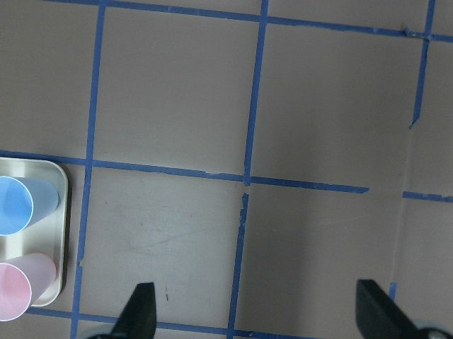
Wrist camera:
Robot, is the pale blue cup under 30 inches from your finger tips? Return a boolean.
Answer:
True
